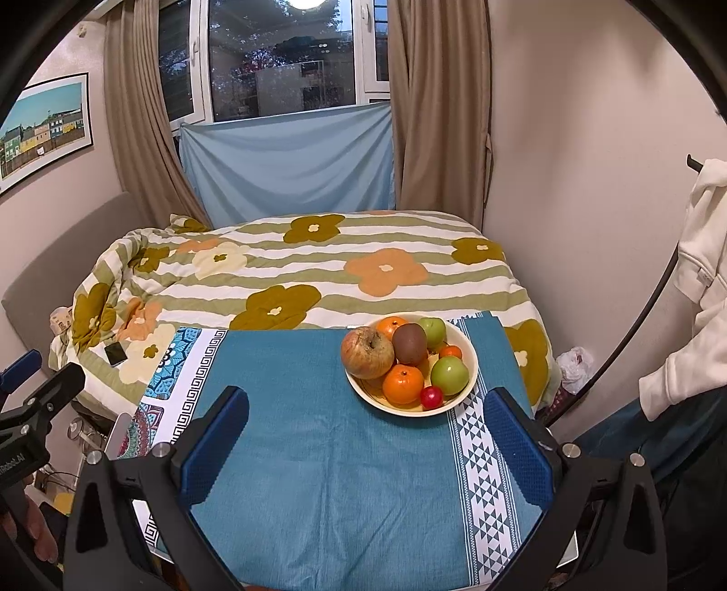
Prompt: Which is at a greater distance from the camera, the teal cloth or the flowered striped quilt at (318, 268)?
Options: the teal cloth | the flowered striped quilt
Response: the flowered striped quilt

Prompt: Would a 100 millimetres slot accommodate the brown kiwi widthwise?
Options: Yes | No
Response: Yes

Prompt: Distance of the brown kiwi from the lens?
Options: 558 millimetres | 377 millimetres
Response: 377 millimetres

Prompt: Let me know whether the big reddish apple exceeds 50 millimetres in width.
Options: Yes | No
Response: Yes

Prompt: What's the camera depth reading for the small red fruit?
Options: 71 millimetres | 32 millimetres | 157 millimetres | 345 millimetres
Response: 345 millimetres

